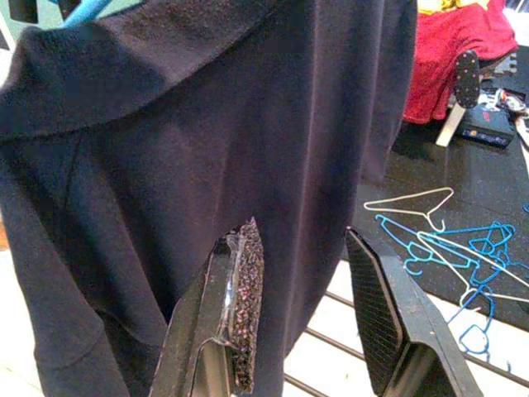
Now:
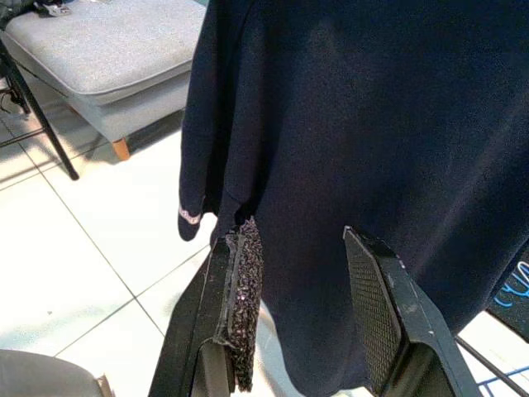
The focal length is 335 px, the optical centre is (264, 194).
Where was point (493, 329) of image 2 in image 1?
hidden
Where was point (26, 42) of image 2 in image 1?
out of view
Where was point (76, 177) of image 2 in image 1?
out of view
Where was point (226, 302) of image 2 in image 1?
on the gripper
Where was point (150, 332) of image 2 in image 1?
out of view
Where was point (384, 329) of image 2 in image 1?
on the gripper
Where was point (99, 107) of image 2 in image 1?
out of view
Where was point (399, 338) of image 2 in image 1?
on the gripper
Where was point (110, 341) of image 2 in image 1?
out of view
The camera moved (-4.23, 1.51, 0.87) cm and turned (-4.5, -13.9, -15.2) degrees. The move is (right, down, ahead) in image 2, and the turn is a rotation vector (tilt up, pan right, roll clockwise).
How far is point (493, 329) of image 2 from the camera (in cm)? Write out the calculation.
In image 1: hidden, so can't triangulate
Depth ≈ 78.4 cm
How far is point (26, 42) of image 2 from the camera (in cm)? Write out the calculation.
In image 1: out of view, so can't triangulate
Depth ≈ 89.2 cm
